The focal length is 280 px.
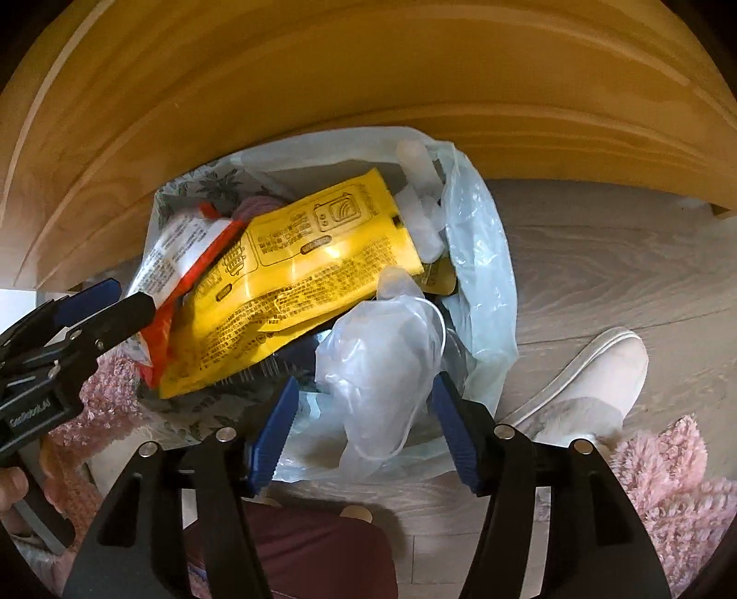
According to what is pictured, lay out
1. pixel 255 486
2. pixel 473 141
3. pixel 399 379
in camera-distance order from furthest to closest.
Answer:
pixel 473 141
pixel 399 379
pixel 255 486

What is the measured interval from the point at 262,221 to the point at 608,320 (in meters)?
0.400

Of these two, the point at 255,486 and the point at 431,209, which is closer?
the point at 255,486

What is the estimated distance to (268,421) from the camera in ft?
0.273

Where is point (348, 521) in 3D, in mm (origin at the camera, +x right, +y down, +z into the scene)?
(-21, 248, 257)

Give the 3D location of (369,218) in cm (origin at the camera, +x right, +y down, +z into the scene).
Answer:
(0.1, -4.8, 15.1)

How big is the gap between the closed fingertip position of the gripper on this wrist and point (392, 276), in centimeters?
5.3

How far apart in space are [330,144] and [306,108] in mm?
28

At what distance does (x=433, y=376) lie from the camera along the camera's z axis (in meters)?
0.135

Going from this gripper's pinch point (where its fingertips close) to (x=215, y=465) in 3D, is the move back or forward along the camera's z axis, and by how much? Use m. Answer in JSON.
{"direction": "back", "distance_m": 0.071}

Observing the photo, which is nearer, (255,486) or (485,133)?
(255,486)

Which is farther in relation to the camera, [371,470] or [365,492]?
[365,492]

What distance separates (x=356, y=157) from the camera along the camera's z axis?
0.148 metres

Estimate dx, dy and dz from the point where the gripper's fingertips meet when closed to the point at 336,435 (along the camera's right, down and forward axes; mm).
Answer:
(-21, 51, 47)

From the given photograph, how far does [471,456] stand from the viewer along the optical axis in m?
0.070

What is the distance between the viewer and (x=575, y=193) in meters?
0.278

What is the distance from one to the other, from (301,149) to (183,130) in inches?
3.22

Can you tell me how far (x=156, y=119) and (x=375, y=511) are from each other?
48.6cm

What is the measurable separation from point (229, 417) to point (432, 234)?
0.657 ft

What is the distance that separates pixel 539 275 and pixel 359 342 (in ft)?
0.895

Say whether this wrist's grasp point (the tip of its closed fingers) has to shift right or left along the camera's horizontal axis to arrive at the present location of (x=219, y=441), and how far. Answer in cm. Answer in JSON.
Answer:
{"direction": "left", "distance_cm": 4.5}

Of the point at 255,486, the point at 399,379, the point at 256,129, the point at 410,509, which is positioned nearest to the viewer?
the point at 255,486

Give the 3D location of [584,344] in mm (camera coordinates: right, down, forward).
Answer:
(269, 49, 273)

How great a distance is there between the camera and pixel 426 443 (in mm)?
140

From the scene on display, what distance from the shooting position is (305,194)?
0.638 feet

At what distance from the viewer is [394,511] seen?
1.066 ft

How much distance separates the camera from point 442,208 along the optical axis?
0.140 m
